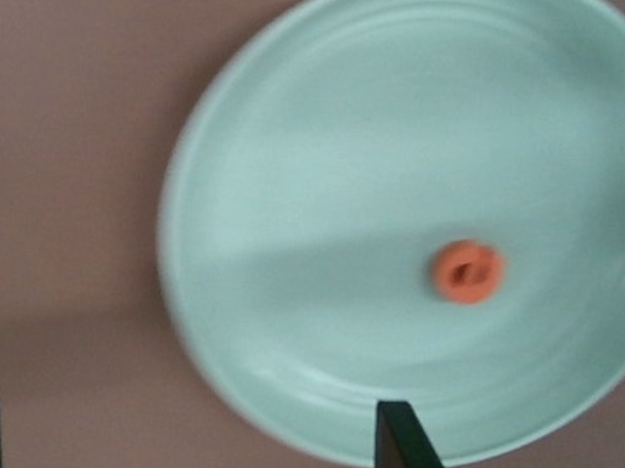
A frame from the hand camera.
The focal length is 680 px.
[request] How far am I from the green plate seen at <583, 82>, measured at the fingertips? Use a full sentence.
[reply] The green plate seen at <583, 82> lies roughly 188 mm from the fingertips.
